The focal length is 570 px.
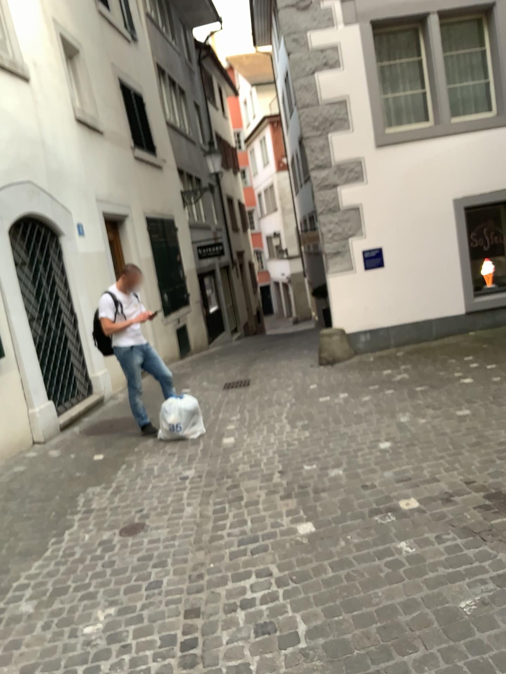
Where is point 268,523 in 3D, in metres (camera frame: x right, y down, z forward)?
(0.08, 1.08, 3.25)

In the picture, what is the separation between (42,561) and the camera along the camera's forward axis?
3.29 meters

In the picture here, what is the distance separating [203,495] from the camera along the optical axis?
3877 millimetres

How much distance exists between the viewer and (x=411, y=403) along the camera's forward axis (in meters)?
4.95

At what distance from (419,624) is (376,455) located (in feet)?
5.79

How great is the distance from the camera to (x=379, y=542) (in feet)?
9.18

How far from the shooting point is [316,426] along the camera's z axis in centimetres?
486

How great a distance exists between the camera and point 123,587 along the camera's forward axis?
2883 millimetres

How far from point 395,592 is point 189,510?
161cm

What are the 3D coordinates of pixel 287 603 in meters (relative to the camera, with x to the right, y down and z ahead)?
(0.15, 1.18, 2.50)

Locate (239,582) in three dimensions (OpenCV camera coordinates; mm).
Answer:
(-68, 1187, 2736)

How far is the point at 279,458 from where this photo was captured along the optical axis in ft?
14.1

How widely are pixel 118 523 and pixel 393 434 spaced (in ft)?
6.74

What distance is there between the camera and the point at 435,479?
334 cm

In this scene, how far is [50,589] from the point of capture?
2.96m
